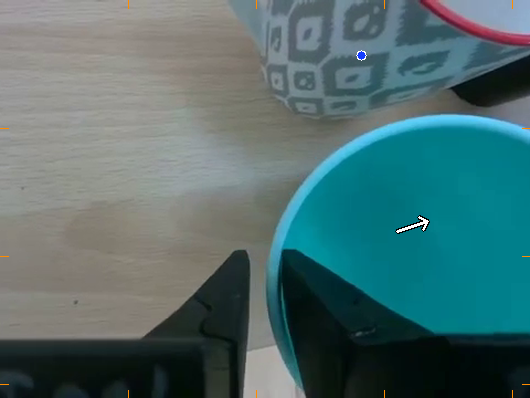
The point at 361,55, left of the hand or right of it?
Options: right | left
right
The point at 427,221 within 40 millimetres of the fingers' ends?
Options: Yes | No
No
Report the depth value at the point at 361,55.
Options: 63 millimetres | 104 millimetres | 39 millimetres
104 millimetres
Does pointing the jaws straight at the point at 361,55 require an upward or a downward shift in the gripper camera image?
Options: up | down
up
